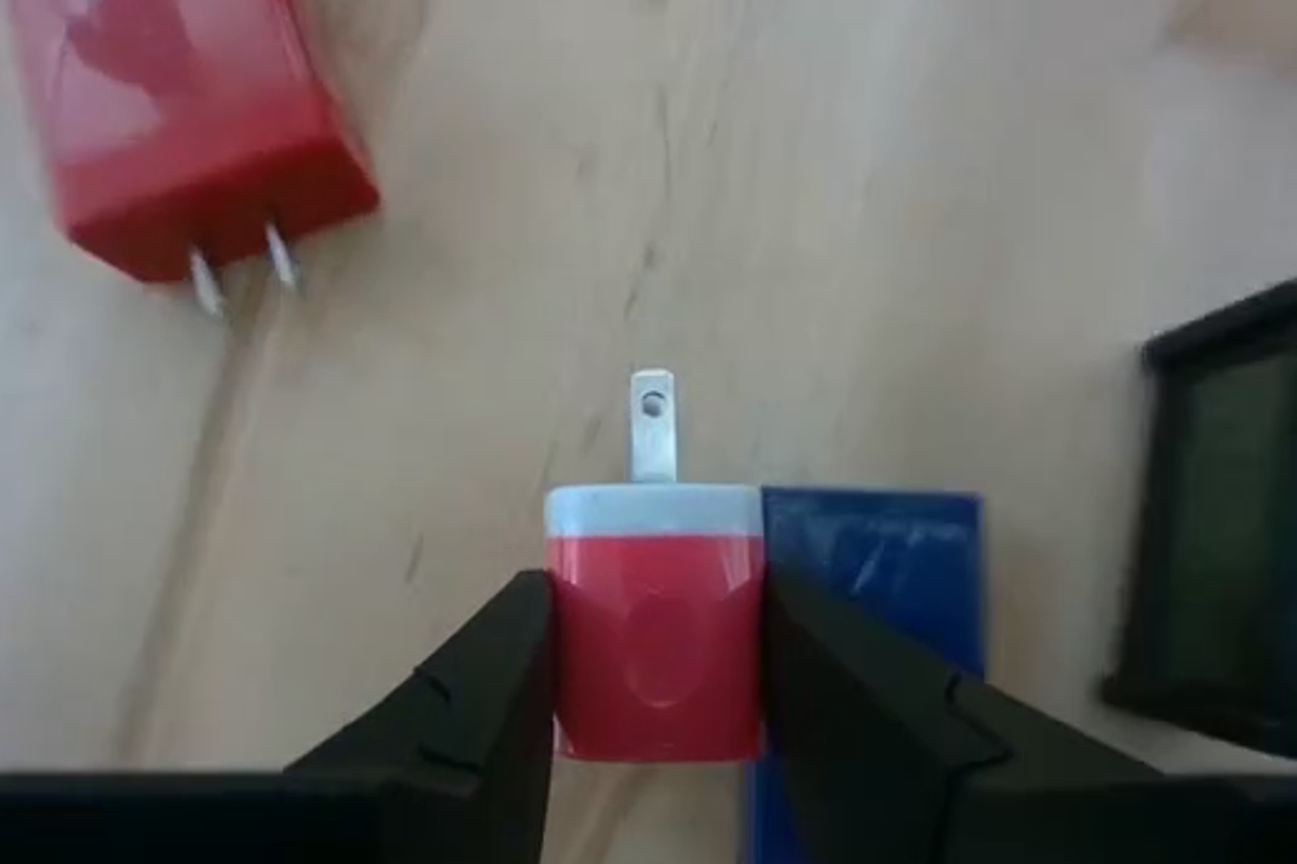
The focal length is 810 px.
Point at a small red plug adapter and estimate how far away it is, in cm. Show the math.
Location: (654, 637)
Endpoints: (654, 371), (654, 760)
Apparent span = 760 - 371 = 389 px
Physical span ≈ 4.7 cm
Distance from the camera = focal length * physical span / apparent span = 810 * 4.7 / 389 = 9.8 cm
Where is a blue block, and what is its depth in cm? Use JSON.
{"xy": [870, 564], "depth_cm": 11.2}
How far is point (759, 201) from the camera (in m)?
0.138
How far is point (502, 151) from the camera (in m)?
0.142
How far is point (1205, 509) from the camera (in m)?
0.117
